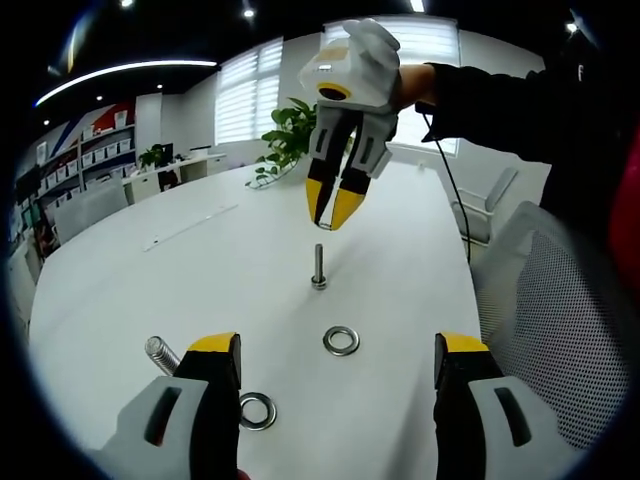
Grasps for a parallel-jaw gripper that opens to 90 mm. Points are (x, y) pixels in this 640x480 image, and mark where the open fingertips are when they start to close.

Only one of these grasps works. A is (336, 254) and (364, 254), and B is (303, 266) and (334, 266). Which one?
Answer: B

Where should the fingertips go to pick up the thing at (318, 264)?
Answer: [[305, 271], [331, 262]]

